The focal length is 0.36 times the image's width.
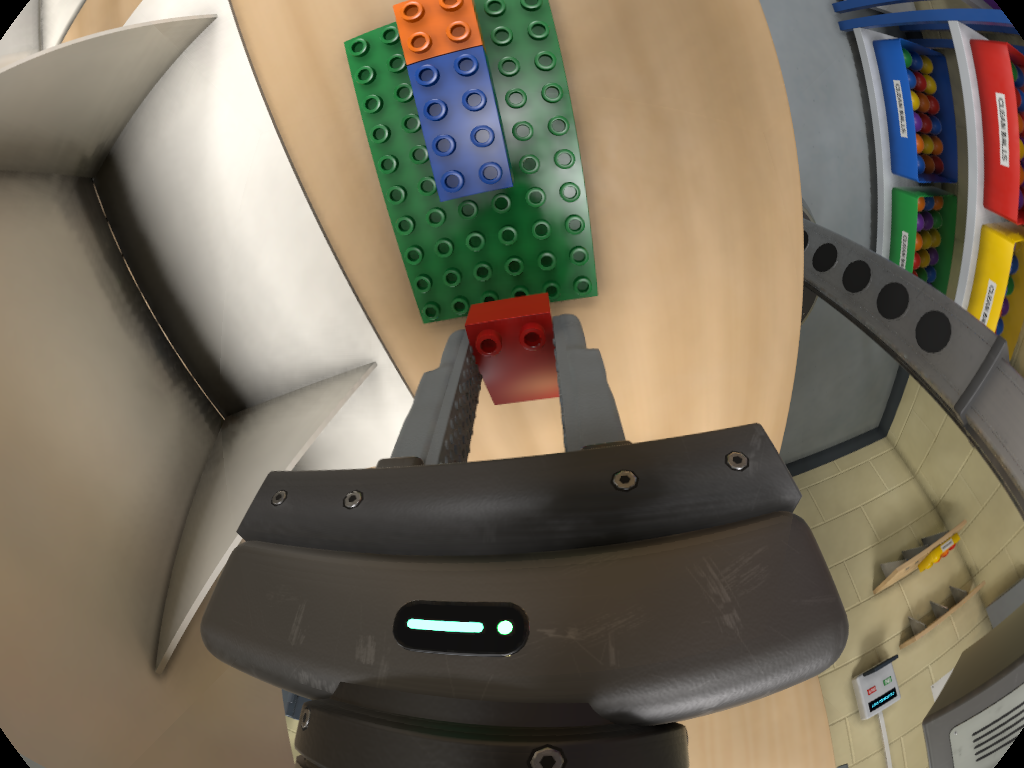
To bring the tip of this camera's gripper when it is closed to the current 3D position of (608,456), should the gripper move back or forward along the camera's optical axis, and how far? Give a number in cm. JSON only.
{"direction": "back", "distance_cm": 8.8}

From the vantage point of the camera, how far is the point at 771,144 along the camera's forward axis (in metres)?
0.13

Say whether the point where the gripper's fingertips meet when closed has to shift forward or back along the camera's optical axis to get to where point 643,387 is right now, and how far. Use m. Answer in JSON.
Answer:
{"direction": "forward", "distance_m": 0.075}

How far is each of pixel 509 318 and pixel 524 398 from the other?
0.152 ft

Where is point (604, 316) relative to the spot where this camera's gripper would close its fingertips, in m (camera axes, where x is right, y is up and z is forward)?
(0.049, 0.021, 0.048)

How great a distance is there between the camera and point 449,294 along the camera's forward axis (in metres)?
0.19

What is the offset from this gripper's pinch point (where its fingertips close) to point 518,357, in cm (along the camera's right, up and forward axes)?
(0.1, -0.7, -1.1)

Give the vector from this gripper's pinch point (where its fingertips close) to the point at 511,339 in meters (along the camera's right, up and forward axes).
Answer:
(-0.002, -0.001, -0.016)

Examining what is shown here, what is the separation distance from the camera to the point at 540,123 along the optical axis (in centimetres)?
13.7

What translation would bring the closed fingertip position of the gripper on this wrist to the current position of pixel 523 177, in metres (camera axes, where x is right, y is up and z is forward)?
(0.003, 0.078, 0.001)

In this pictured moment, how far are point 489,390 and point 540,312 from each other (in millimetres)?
45

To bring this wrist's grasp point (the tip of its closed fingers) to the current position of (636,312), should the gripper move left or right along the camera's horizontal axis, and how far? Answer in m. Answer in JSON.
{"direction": "right", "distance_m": 0.068}

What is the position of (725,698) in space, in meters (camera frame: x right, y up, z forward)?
(0.026, -0.038, 0.028)

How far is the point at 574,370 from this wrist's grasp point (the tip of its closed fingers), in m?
0.05

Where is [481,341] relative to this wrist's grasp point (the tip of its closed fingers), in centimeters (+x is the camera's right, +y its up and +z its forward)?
(-1.3, -0.2, -1.9)

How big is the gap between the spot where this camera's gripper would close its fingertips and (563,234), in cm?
6.2

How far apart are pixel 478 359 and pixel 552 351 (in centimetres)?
2.8

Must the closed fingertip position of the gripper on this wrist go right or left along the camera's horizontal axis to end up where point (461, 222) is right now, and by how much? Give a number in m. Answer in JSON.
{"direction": "left", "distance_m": 0.026}

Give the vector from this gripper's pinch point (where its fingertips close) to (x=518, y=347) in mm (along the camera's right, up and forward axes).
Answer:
(1, -3, -14)

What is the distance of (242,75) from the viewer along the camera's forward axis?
11.2 centimetres
